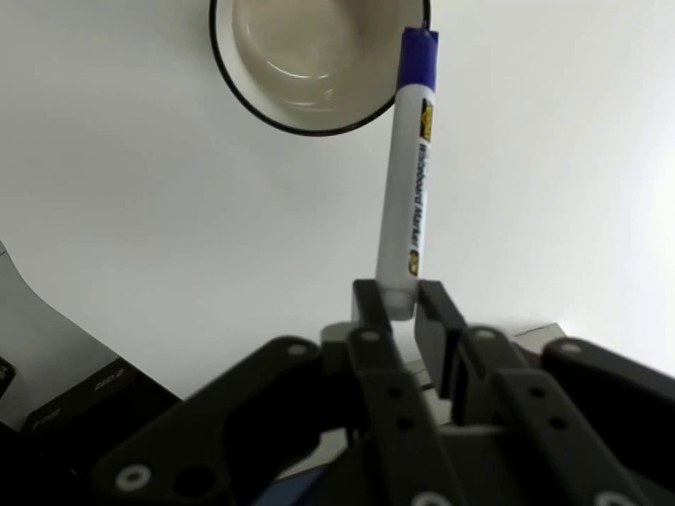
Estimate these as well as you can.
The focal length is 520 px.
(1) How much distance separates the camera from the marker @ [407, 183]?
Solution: 17.6 centimetres
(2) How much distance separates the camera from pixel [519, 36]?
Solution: 33.1 centimetres
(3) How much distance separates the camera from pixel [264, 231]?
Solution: 37.4 centimetres
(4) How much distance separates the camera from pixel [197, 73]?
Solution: 31.2 centimetres
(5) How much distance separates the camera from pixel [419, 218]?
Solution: 17.4 centimetres
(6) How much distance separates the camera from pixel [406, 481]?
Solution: 7.4 centimetres
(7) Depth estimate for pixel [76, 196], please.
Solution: 33.9 centimetres
